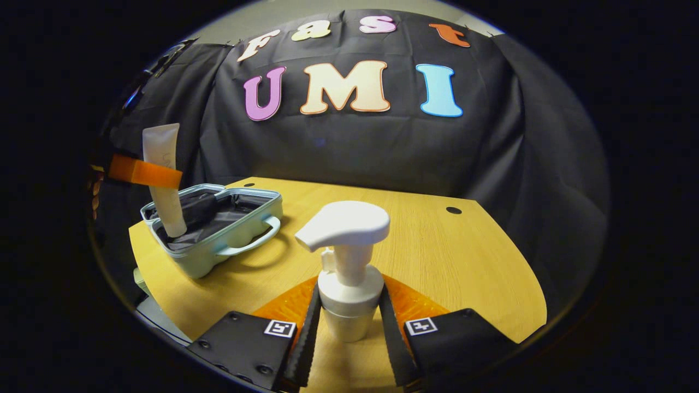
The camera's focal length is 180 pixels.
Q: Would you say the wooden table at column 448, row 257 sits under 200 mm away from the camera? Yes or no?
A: No
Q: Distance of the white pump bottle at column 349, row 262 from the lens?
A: 94 mm
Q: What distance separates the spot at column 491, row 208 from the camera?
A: 615 mm
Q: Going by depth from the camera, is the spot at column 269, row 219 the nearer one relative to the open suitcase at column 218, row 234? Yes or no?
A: No
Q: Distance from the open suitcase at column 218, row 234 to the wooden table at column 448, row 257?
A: 448 mm
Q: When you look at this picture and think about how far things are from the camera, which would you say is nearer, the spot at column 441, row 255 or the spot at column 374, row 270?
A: The spot at column 374, row 270
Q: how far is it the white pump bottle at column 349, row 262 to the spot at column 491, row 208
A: 844 mm
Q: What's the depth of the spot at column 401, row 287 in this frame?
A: 113 mm
